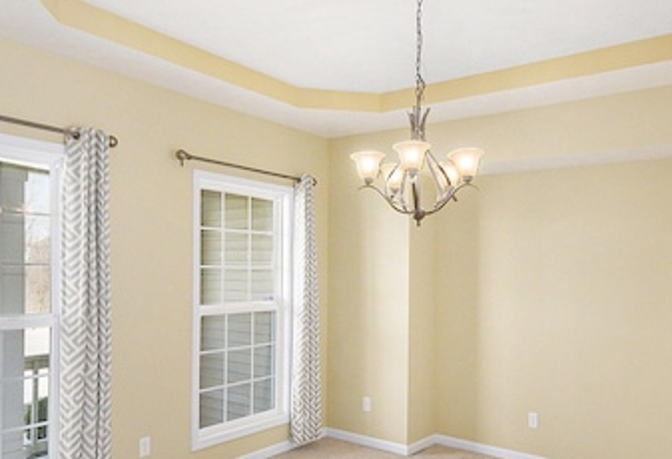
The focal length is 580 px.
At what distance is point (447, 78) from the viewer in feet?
13.6

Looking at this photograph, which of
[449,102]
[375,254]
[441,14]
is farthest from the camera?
[375,254]

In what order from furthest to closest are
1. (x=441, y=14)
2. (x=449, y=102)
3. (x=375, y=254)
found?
(x=375, y=254), (x=449, y=102), (x=441, y=14)

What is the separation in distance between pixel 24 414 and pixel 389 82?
3.17m

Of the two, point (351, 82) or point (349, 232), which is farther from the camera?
point (349, 232)

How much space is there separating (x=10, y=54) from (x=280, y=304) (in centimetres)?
256

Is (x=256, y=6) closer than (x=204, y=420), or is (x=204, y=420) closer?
(x=256, y=6)

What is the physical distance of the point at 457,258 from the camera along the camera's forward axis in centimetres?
500

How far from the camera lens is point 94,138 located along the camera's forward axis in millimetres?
3638

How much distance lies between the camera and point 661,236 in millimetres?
3904

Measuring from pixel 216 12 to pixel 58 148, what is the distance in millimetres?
1208

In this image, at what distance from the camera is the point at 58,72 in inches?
142

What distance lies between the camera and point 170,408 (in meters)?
4.04

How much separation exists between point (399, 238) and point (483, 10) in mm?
2174

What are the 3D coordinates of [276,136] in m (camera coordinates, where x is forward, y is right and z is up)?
(4.92, -0.46, 0.74)

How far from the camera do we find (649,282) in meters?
3.93

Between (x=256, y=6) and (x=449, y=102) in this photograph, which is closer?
(x=256, y=6)

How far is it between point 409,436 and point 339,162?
2.47 m

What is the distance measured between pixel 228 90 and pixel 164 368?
6.36ft

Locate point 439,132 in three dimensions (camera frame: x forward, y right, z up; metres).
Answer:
(4.69, 0.85, 0.76)

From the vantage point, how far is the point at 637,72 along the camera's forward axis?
340 cm

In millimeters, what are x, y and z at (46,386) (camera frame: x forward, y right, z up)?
(3562, -1690, -940)

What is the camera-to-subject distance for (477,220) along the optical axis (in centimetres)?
490
